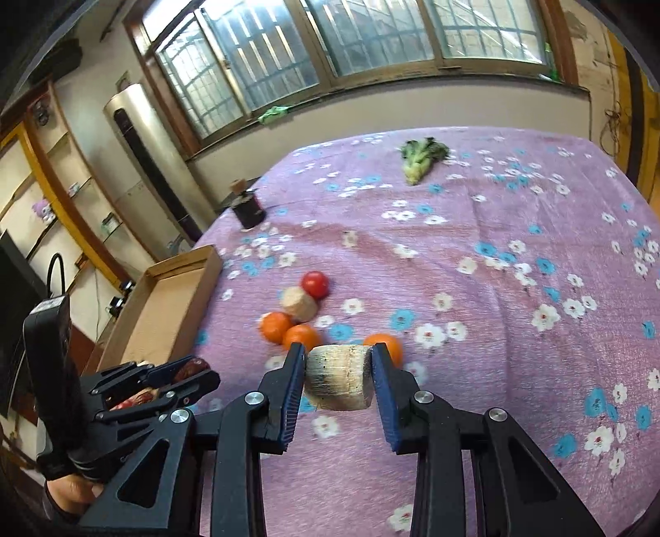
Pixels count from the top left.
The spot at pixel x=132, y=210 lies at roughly 1.55 m from the camera.
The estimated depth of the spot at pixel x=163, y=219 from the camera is 1.84 m.
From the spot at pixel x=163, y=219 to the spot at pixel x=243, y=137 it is 1.08 m.
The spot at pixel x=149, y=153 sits 1.30 m from the camera.
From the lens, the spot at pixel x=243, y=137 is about 1.44 m away.
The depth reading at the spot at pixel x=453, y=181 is 0.34 m.
